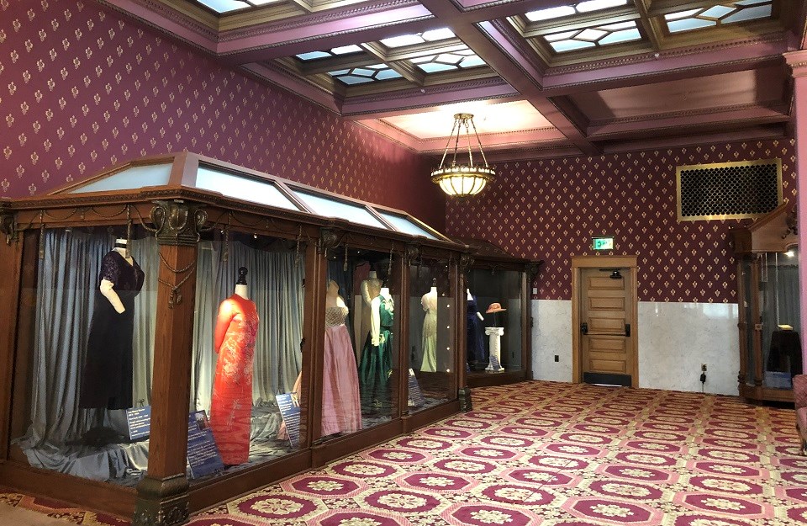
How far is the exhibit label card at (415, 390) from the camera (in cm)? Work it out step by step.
Edges: (411, 368), (411, 407)
True size ≈ 39.5 cm
Size in the image = 407 - 368 = 39 px
Focal length ≈ 630 px
Depth = focal length · true size / size in the image = 630 · 39.5 / 39 = 638.1 cm
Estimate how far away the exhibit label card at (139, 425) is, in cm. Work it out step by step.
Edges: (138, 407), (138, 441)
True size ≈ 20.4 cm
Size in the image = 441 - 407 = 34 px
Depth = focal length · true size / size in the image = 630 · 20.4 / 34 = 378.0 cm
